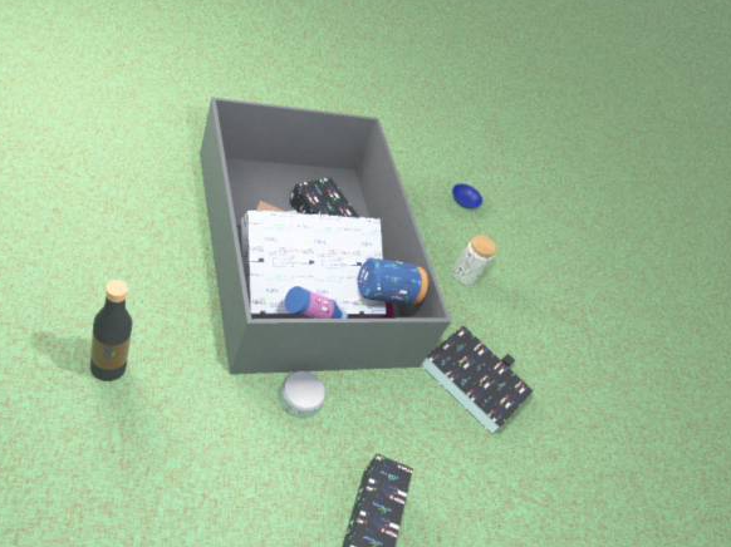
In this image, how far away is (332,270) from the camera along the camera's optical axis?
1.387 m

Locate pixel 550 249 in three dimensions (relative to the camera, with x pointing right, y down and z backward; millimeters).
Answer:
(500, -66, -1878)

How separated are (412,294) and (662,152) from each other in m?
1.486

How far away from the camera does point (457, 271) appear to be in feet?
5.459

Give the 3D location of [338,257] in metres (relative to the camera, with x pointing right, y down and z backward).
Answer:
(-0.053, -0.031, -1.398)

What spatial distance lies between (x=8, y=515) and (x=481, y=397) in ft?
2.845

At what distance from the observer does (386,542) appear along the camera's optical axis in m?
1.134

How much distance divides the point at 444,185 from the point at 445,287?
1.218 ft

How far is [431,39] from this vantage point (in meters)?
2.388

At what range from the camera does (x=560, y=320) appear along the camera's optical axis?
1712mm

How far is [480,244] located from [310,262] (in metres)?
0.444

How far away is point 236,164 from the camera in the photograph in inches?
66.22

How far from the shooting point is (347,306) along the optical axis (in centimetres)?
138.4

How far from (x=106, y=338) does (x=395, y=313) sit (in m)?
0.634

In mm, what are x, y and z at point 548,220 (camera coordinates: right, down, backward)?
(513, -150, -1957)

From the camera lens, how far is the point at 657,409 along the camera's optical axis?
1.627 meters

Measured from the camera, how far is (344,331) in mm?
1294

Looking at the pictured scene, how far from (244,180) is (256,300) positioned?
44.5cm
